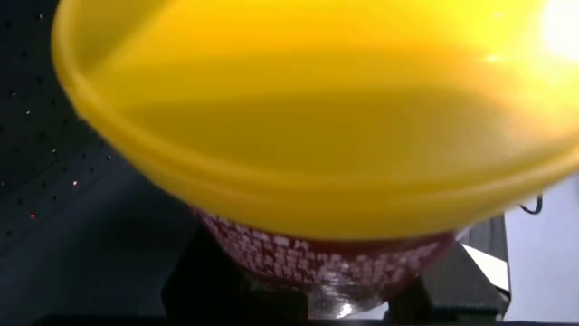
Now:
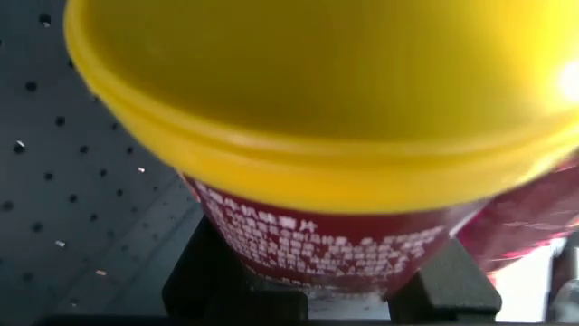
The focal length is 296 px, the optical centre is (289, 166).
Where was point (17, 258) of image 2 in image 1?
out of view
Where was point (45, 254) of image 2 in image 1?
out of view
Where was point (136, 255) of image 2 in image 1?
[9, 227]
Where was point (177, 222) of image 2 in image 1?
[61, 201]
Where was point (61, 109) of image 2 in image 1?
out of view
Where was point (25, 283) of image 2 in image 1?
out of view
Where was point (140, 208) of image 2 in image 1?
[14, 182]
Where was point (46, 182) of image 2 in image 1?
out of view
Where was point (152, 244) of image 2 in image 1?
[30, 218]
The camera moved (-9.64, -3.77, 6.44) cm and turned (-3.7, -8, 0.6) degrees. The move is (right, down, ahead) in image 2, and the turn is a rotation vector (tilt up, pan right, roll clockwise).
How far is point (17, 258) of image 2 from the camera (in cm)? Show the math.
Match in image 1: out of view, so can't triangulate
Depth ≈ 17.8 cm
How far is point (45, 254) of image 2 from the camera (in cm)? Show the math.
Match in image 1: out of view, so can't triangulate
Depth ≈ 19.3 cm
